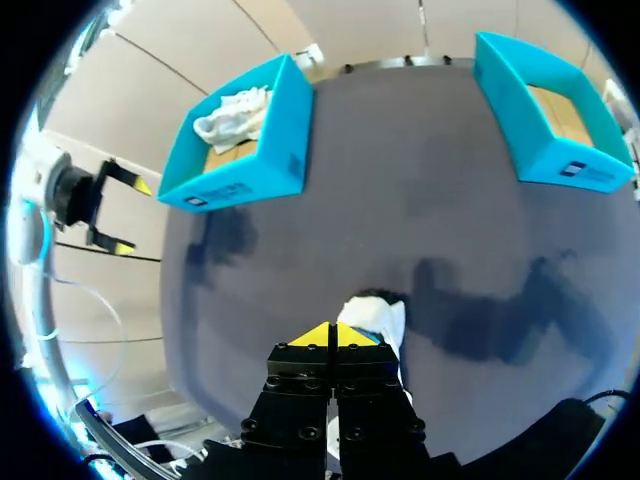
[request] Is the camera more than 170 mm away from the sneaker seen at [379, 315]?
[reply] Yep
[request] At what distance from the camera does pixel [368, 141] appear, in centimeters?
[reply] Roughly 35.8 cm
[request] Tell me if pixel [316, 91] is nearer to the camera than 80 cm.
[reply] Yep
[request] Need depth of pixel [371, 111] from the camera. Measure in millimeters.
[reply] Roughly 366 mm
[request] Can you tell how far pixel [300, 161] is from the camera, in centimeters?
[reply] Roughly 37.4 cm
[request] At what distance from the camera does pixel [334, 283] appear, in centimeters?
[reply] Roughly 34.3 cm
